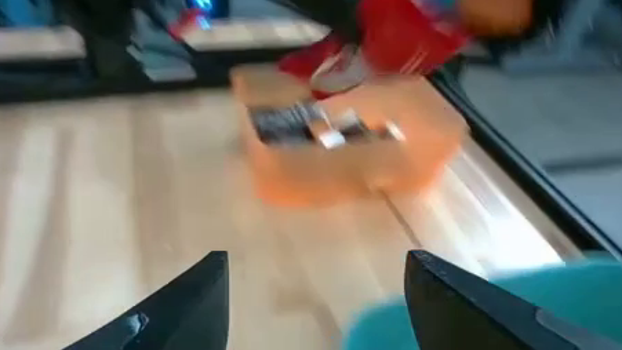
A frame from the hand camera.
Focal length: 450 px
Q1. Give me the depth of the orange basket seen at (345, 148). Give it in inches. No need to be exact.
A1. 14 in.

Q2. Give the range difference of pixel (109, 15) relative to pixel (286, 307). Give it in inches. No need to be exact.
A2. 5 in.

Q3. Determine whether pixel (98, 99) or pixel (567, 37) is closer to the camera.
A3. Pixel (98, 99).

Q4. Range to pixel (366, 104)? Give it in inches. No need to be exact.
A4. 19 in.

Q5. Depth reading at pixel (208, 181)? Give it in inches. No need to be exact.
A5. 16 in.

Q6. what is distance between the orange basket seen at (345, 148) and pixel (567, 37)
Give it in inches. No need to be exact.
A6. 112 in.

